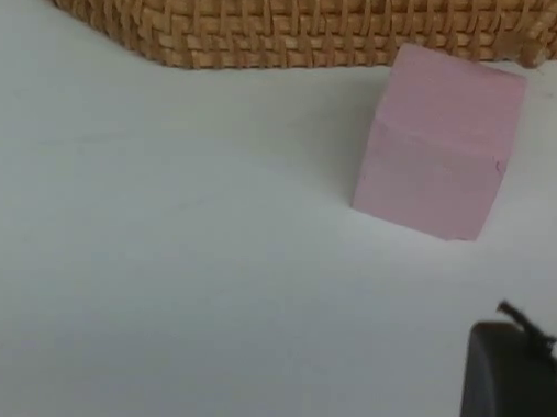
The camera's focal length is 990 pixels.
Question: Quick one: depth of the pink cube near (448, 105) in millimeters? No need to be exact. Return JSON.
Answer: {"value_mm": 252}

Question: The pink cube near (448, 105) width in millimeters? No need to be exact. Return JSON.
Answer: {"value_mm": 34}

